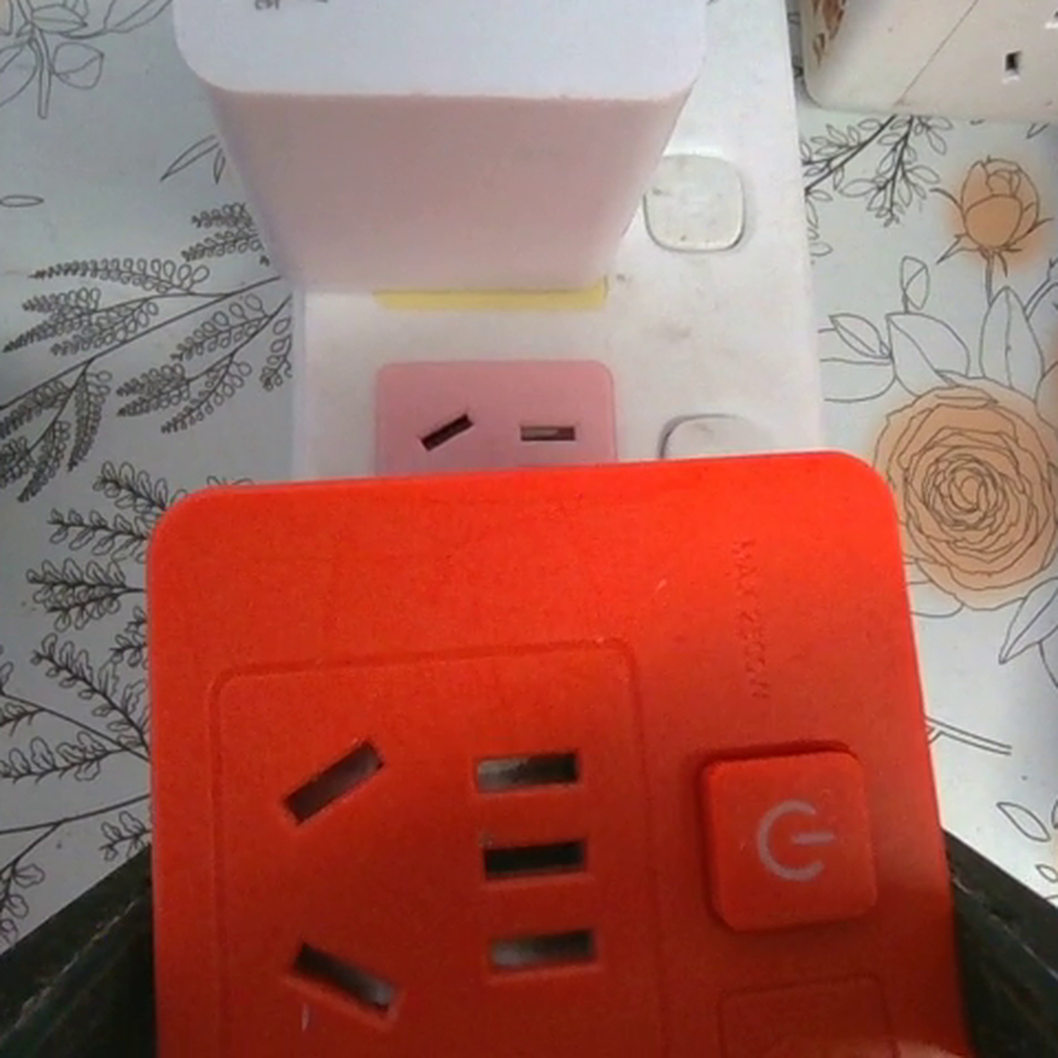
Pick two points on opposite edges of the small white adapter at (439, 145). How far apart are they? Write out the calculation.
Physical span ≈ 4.5 cm
Opposite edges: (223, 145), (666, 145)
Span in the image = 666 - 223 = 443 px
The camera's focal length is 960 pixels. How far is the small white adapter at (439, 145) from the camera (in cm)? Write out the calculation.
Distance from the camera = focal length × physical span / span in the image = 960 × 4.5 / 443 = 9.8 cm
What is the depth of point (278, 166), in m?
0.10
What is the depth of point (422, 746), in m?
0.07
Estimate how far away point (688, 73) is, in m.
0.09
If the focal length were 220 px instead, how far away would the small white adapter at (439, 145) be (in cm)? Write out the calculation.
Distance from the camera = focal length × physical span / span in the image = 220 × 4.5 / 443 = 2.2 cm
